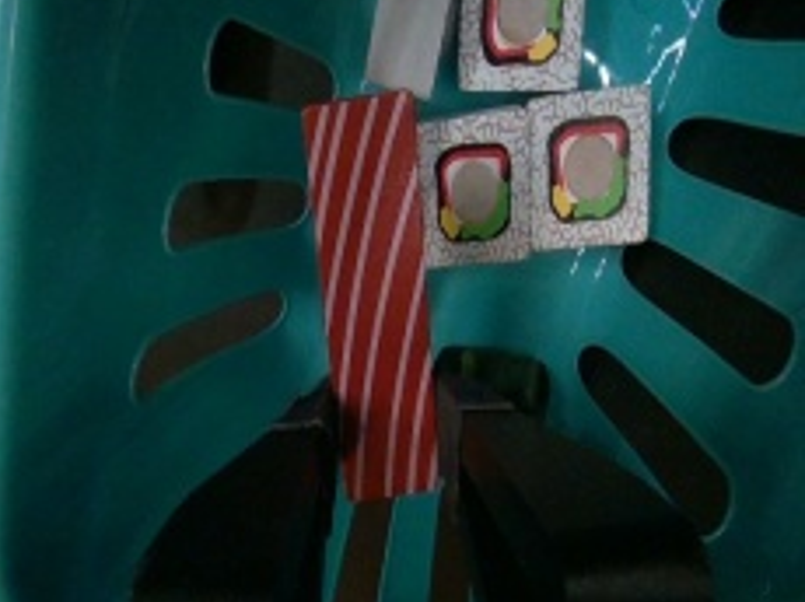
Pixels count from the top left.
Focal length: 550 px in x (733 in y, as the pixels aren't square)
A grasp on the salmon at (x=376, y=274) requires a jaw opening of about 2.3 cm.
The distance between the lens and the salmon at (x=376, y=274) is 12.6 cm.
